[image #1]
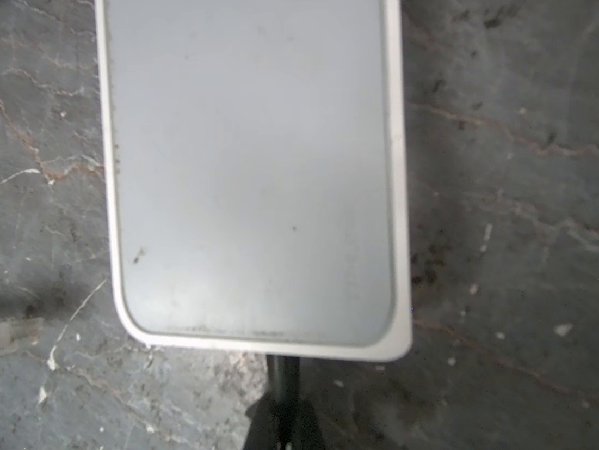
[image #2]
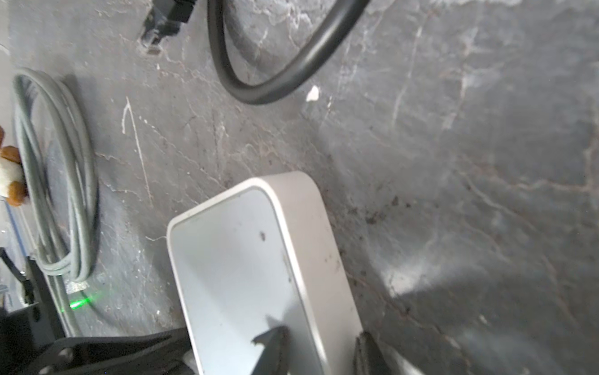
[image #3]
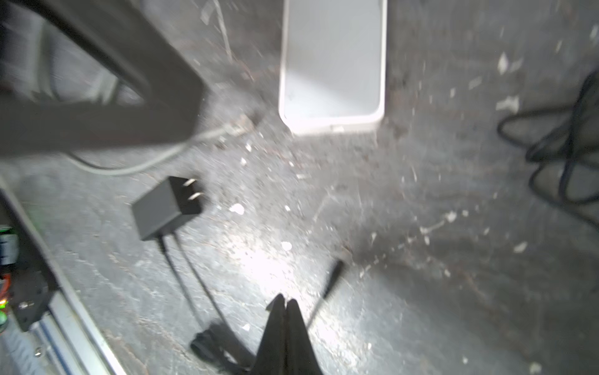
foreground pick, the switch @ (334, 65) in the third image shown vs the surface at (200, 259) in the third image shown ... the switch @ (334, 65) in the third image shown
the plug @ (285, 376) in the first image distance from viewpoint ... 9cm
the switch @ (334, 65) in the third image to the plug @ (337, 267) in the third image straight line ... 13cm
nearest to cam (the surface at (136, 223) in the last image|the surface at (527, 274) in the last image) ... the surface at (527, 274) in the last image
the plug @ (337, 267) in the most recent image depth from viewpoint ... 15cm
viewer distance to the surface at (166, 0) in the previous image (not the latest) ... 12cm
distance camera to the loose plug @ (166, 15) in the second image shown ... 12cm
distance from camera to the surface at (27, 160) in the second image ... 36cm
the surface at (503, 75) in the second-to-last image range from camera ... 7cm
